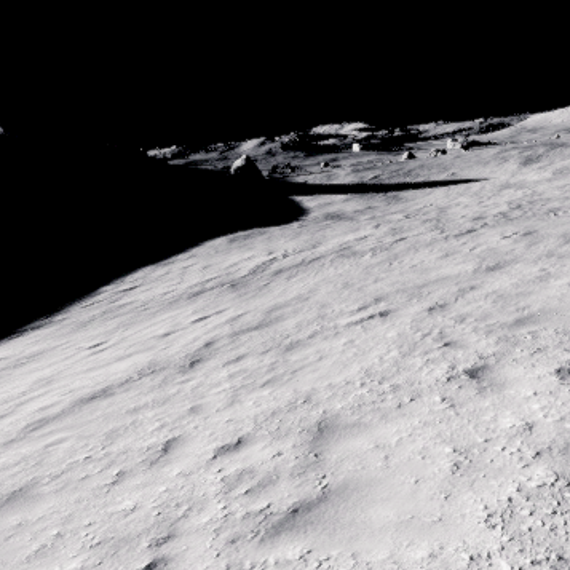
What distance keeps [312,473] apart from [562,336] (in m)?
4.52

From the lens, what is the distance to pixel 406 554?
370 cm

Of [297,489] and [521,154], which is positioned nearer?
[297,489]

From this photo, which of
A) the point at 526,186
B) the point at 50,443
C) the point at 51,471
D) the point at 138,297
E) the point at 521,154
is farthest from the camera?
the point at 521,154

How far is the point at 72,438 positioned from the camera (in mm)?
7917

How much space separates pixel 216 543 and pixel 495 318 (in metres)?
6.67

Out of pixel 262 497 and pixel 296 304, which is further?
pixel 296 304

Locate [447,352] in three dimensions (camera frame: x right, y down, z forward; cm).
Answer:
(240, 107, 804)

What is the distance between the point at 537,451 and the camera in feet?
15.8

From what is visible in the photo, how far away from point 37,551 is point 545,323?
25.4 feet

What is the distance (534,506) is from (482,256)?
11487 mm

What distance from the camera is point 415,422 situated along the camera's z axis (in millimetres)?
5931

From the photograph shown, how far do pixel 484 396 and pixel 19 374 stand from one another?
1264 centimetres

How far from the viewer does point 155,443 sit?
22.9 feet

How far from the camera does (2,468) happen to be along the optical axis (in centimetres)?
717

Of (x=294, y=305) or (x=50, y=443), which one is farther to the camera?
(x=294, y=305)

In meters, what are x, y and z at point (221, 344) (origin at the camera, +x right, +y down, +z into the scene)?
(-1.56, 1.46, 11.98)

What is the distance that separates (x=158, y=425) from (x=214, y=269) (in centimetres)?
1713

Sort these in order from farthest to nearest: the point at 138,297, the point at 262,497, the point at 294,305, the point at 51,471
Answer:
1. the point at 138,297
2. the point at 294,305
3. the point at 51,471
4. the point at 262,497

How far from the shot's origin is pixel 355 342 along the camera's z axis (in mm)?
9673

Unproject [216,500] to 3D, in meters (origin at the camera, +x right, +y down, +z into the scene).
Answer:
(-0.72, 2.25, 5.04)

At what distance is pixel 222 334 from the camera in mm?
12870

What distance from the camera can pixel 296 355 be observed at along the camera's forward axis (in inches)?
385
